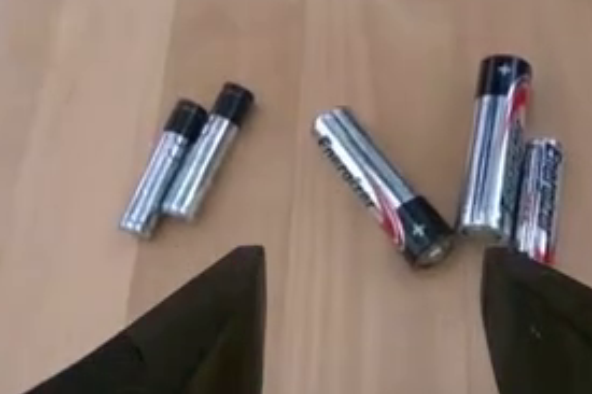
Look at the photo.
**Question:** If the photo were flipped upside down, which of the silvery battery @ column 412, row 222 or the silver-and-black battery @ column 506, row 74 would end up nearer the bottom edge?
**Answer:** the silver-and-black battery

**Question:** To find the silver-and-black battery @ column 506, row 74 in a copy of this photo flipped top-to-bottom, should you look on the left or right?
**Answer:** right

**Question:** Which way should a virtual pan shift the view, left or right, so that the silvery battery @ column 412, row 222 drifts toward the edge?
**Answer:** left

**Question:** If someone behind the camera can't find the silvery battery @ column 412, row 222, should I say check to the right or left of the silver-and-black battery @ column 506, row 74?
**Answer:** left

